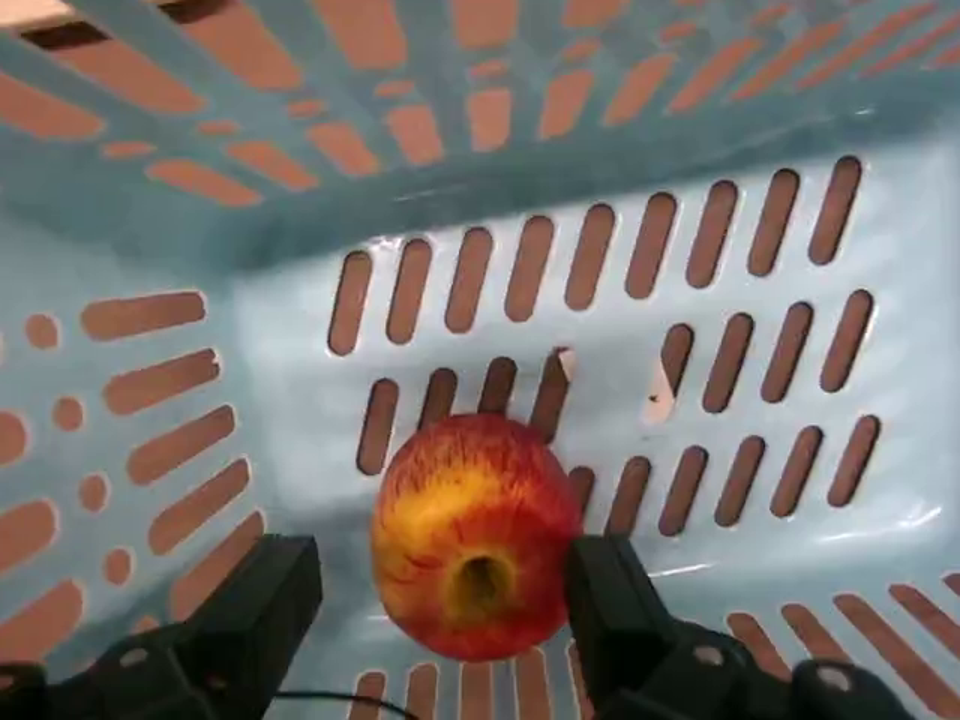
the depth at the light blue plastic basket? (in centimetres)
Looking through the camera, the light blue plastic basket is about 19.2 centimeters away.
